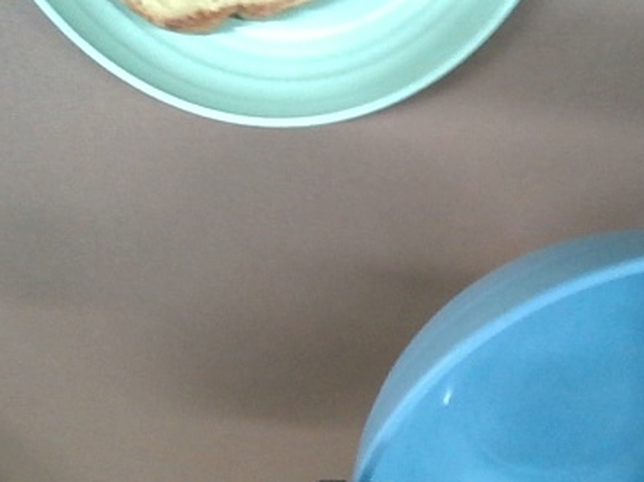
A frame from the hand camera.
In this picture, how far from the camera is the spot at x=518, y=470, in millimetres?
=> Approx. 194 millimetres.
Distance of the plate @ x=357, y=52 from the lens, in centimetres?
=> Approx. 25.8 centimetres.
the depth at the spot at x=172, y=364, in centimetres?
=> Approx. 31.8 centimetres.
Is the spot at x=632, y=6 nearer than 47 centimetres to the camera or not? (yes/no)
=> Yes.
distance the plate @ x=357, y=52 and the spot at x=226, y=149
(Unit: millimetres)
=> Approx. 66 millimetres.
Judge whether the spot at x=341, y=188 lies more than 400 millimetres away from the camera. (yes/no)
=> No.
